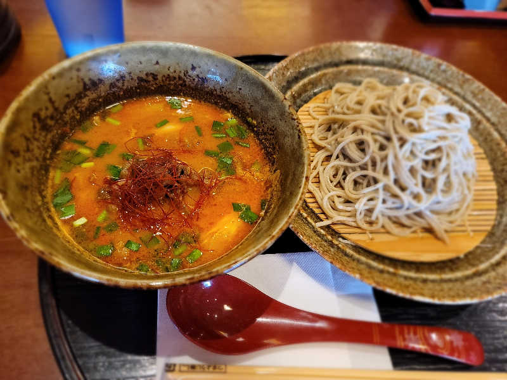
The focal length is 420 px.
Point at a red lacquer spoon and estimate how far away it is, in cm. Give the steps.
Position in the image: (281, 325)
Edges: (166, 304), (483, 353)
Size in pixels = √((483 - 166)² + (353 - 304)²) = 321 px
Actual size ≈ 21.2 cm
Distance from the camera = focal length × actual size / size in pixels = 420 × 21.2 / 321 = 27.7 cm
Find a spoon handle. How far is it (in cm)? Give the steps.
Position in the image: (413, 338)
Edges: (333, 323), (483, 351)
Size in pixels = √((483 - 333)² + (351 - 323)²) = 153 px
Actual size ≈ 10.0 cm
Distance from the camera = focal length × actual size / size in pixels = 420 × 10.0 / 153 = 27.5 cm
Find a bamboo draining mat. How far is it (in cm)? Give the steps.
Position in the image: (419, 238)
Edges: (314, 179), (483, 236)
Size in pixels = √((483 - 314)² + (236 - 179)²) = 178 px
Actual size ≈ 14.0 cm
Distance from the camera = focal length × actual size / size in pixels = 420 × 14.0 / 178 = 33.0 cm
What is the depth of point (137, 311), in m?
0.28
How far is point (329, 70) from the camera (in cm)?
42.0
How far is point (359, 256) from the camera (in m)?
0.30
